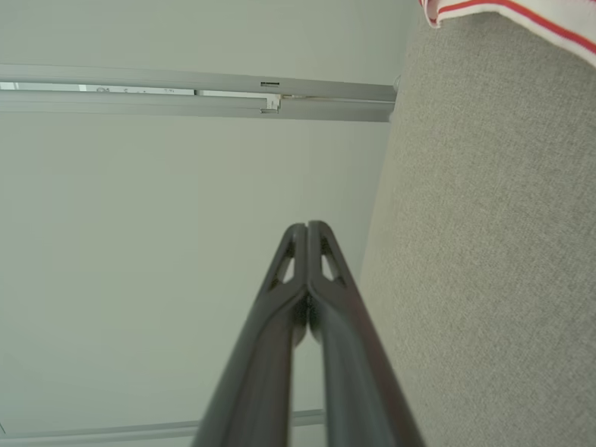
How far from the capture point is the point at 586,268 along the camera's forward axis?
175mm

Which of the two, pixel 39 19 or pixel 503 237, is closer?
pixel 503 237

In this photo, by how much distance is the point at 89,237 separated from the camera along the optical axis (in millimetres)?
613

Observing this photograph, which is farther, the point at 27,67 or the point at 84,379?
the point at 84,379

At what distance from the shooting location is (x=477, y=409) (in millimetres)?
258

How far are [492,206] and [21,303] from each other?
748mm

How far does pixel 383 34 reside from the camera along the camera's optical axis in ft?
1.759

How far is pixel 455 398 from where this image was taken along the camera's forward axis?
287 millimetres

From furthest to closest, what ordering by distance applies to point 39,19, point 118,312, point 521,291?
point 118,312 → point 39,19 → point 521,291

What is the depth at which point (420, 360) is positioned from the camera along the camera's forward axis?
34.2 centimetres

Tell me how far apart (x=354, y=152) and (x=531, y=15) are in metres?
0.453

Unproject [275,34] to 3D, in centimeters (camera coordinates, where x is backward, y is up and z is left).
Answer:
(-52.1, 27.1, 3.1)

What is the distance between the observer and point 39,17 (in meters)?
0.468

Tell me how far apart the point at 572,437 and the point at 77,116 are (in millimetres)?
632

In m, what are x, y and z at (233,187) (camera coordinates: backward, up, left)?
(-0.613, 0.060, 0.106)

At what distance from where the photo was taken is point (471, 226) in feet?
0.859

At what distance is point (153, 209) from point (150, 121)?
0.479ft

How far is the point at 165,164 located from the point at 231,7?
0.251 meters

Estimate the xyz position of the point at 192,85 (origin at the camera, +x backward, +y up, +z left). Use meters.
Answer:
(-0.540, 0.204, 0.156)

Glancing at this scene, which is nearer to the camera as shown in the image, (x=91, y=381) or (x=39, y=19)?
(x=39, y=19)

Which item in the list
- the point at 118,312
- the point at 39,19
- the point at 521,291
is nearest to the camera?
the point at 521,291

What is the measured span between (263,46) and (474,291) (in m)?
0.438

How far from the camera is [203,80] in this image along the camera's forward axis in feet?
1.762
